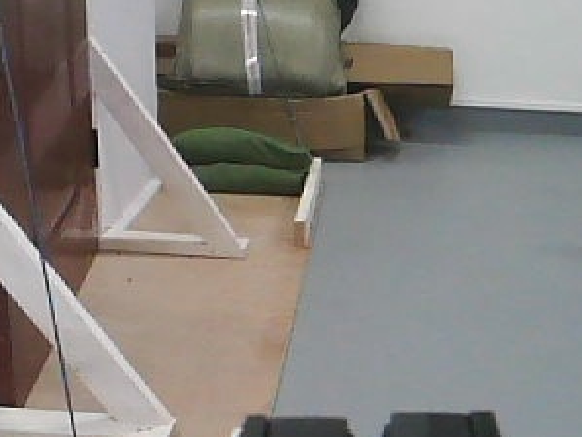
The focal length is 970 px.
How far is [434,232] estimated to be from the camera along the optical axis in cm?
293.7

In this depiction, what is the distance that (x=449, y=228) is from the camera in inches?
116.47

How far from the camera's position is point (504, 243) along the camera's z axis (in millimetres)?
2839

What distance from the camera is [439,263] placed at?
2.694 meters

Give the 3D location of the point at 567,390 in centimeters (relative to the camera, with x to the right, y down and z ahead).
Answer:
(59.1, 37.0, 203.3)

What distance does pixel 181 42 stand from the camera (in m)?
3.547

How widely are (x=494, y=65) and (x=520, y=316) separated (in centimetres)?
187.2

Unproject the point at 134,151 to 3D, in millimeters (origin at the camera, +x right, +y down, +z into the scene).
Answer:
(-468, -200, 2971)

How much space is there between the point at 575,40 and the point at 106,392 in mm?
2815

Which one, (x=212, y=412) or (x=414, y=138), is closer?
(x=212, y=412)

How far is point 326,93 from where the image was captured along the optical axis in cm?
353.3

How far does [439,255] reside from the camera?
274.3 cm

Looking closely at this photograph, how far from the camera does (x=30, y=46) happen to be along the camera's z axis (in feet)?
6.411

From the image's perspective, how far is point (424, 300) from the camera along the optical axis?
2.459 metres

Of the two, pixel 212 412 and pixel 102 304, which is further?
pixel 102 304

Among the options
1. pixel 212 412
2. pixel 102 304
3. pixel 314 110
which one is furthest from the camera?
pixel 314 110

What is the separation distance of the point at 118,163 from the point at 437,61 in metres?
1.507

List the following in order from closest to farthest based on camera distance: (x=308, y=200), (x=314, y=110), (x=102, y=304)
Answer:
1. (x=102, y=304)
2. (x=308, y=200)
3. (x=314, y=110)

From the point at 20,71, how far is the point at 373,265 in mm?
1184

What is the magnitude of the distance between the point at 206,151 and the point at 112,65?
2.287 ft

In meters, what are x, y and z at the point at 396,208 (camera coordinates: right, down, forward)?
(0.345, -0.031, 3.132)

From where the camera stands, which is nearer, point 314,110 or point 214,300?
point 214,300

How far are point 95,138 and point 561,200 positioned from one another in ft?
5.181
